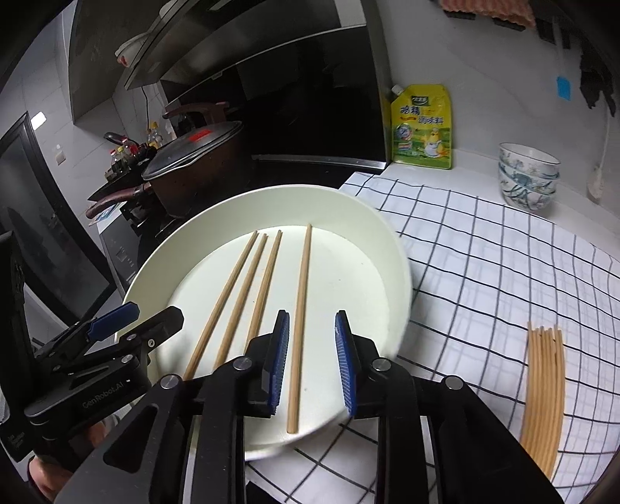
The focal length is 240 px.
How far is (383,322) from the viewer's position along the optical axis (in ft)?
0.643

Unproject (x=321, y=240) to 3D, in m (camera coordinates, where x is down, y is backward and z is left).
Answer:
(-0.028, -0.282, -0.011)

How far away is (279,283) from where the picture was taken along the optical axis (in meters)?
0.251

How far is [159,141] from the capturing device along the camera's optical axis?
834mm

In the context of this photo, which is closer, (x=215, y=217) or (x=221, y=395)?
(x=221, y=395)

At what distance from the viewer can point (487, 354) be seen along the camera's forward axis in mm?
167

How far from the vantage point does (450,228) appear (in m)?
0.282

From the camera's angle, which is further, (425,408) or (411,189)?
(411,189)

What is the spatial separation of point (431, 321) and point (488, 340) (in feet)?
0.215

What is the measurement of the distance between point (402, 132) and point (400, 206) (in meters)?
0.200

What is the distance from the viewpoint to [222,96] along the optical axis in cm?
52.0

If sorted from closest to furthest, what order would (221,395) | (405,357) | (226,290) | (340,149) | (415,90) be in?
(221,395) < (405,357) < (226,290) < (415,90) < (340,149)

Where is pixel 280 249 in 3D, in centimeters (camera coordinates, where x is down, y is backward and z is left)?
(-1.8, -28.6, 3.7)

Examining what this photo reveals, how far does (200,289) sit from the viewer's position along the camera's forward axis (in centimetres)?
27.1

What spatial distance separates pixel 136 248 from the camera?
0.460 meters

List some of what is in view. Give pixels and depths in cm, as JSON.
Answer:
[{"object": "wide cream plate", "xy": [391, 248], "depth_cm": 18.8}, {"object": "white checked cloth", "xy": [484, 252], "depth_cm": 24.4}]

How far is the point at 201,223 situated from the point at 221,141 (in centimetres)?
12.0

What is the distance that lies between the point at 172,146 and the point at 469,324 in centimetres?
45.8
